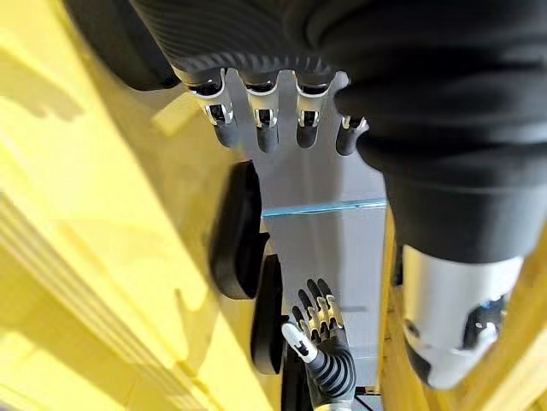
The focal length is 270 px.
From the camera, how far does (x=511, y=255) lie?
0.180 ft

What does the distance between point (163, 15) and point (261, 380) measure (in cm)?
71.8

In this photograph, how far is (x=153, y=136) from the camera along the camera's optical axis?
307 mm

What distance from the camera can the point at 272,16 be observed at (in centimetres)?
6.3

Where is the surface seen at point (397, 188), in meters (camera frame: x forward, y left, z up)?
(0.060, -0.027, 0.007)

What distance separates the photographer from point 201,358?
1.214 feet

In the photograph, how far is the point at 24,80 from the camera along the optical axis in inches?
6.94

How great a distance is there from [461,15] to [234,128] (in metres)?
0.147

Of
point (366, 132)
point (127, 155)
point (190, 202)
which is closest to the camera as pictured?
point (366, 132)

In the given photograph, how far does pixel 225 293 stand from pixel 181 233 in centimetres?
14.3

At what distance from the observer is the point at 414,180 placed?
0.055 m

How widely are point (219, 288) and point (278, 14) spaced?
42.1 centimetres

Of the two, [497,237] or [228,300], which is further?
[228,300]

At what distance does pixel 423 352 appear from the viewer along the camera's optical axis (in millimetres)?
75

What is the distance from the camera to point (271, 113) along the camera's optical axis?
0.178 m

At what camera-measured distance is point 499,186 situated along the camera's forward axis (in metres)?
0.048

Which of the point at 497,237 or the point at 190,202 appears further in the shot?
the point at 190,202

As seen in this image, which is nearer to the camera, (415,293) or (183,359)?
(415,293)

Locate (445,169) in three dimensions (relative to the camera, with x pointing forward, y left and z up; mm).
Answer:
(50, -31, 9)

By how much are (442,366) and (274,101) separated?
16.1 centimetres

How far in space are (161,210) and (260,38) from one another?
27.6cm

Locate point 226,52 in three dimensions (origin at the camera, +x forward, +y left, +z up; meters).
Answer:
(0.079, 0.016, 0.049)

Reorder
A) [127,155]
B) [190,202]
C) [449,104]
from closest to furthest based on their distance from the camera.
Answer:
[449,104] < [127,155] < [190,202]
